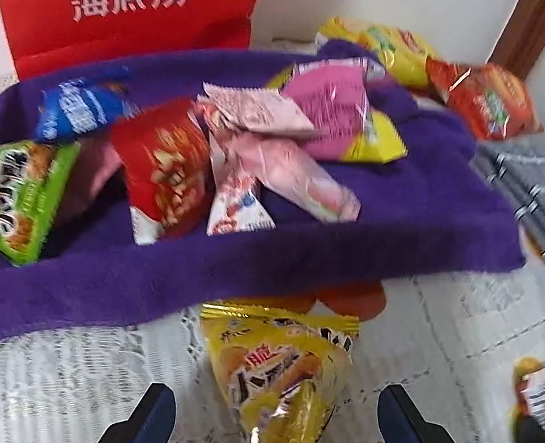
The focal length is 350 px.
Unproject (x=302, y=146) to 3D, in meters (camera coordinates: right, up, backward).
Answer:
(0.018, 0.048, -0.215)

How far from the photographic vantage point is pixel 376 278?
0.576 ft

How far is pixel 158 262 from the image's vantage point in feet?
0.428

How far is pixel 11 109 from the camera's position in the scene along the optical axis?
0.207m

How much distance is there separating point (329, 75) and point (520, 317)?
202mm

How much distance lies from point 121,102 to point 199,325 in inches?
4.34

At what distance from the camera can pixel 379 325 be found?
6.39 inches

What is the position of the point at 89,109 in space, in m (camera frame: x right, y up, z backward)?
(-0.081, 0.055, -0.138)

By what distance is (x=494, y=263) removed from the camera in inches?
7.82

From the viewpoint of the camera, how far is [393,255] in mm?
169

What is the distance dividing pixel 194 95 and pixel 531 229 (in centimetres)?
29.7

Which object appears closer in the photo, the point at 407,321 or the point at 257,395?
the point at 257,395

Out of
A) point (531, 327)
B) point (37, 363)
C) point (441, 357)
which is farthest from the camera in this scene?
point (531, 327)

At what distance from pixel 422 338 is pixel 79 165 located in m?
0.192

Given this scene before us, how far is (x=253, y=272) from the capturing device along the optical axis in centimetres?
14.9

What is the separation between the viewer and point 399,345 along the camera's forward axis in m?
0.157

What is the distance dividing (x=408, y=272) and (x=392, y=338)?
40 mm

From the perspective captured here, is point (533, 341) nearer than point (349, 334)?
No

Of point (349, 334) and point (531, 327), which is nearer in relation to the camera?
point (349, 334)

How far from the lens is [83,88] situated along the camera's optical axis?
14.3 cm

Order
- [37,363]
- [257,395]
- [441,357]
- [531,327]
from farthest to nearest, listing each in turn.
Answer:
[531,327] → [441,357] → [37,363] → [257,395]

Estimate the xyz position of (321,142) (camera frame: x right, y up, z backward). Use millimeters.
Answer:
(30, 50, -214)

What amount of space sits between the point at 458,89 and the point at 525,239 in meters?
0.185
